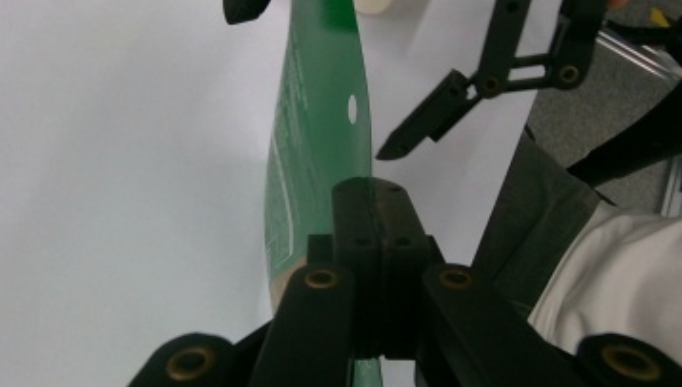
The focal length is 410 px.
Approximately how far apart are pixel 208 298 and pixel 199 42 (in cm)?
20.3

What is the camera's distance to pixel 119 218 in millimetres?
298

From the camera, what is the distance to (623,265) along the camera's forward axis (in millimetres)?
430

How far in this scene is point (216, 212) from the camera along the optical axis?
314mm

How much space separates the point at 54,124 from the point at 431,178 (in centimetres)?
29.9

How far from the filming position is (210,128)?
1.059 ft

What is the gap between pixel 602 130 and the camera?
1459 millimetres

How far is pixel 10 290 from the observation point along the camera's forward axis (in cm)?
27.6

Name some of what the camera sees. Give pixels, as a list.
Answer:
- pouch [322, 140]

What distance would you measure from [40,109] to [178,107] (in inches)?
3.85

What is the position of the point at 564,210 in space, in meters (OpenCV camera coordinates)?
(0.271, 0.021, 0.510)

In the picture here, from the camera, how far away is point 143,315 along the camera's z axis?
0.293m

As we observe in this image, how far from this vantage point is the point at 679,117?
0.497 meters

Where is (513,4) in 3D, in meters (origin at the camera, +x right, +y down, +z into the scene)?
(0.054, -0.059, 0.131)

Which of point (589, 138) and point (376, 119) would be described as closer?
point (376, 119)

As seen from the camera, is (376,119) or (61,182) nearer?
(61,182)

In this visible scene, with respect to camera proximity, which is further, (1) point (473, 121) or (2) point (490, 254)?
(2) point (490, 254)

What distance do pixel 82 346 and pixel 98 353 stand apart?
1.2 cm
